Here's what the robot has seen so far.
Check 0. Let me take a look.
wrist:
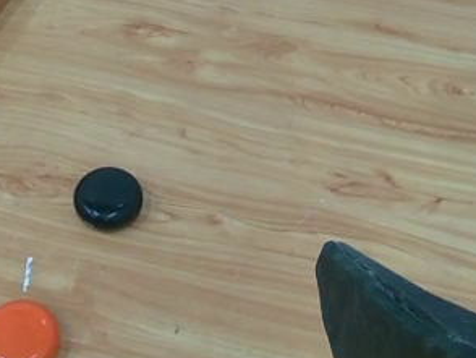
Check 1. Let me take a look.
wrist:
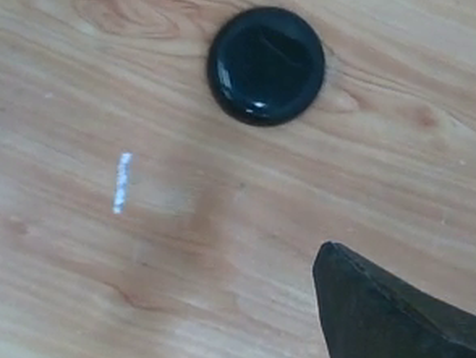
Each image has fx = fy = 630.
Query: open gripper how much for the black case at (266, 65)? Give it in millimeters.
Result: ~48 millimetres
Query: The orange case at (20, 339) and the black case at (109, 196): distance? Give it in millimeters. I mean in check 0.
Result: ~116 millimetres
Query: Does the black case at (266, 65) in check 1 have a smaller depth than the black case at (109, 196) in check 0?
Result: Yes
